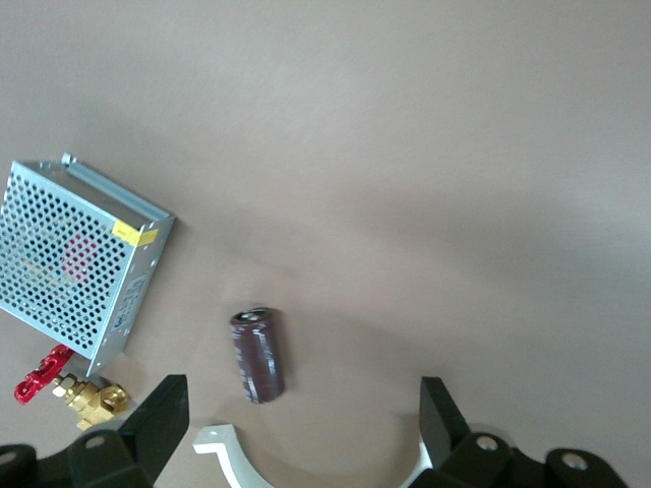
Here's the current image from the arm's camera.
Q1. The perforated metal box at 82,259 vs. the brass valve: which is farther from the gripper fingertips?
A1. The brass valve.

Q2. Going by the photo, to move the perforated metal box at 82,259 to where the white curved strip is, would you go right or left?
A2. Right.

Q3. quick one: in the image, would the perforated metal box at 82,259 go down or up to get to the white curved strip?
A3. Down.

